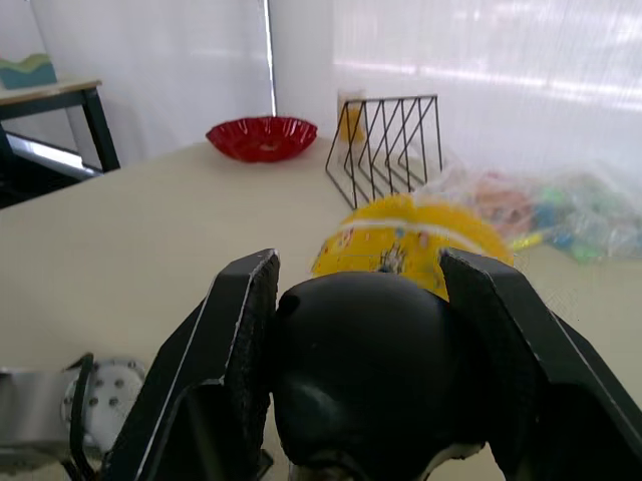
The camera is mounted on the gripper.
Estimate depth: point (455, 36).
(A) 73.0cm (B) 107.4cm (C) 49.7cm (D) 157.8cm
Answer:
A
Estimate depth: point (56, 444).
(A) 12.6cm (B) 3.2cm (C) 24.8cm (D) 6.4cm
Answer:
C
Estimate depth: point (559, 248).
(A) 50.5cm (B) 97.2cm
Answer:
A
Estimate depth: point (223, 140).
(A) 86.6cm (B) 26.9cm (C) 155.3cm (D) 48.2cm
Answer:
A
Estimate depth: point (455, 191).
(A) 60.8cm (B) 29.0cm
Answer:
A
